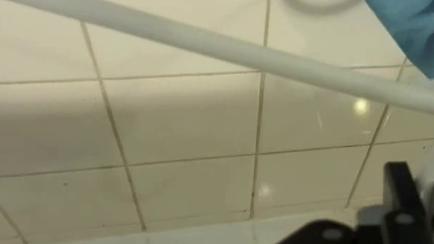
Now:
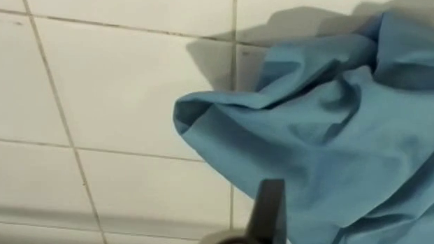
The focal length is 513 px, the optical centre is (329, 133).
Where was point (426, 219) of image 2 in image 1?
out of view
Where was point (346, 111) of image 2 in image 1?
out of view
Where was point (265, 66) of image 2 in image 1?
out of view
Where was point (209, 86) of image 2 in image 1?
out of view
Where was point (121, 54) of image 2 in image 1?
out of view
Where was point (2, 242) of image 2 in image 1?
out of view
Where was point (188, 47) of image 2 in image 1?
out of view
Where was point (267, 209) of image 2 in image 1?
on the gripper
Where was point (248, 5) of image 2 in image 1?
out of view
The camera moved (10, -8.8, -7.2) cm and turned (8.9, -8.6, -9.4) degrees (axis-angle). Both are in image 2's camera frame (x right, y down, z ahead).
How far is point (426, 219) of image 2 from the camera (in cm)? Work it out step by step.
Same point in image 1: out of view, so can't triangulate
Depth ≈ 30.7 cm
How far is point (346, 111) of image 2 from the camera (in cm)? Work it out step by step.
Same point in image 1: out of view, so can't triangulate
Depth ≈ 25.5 cm
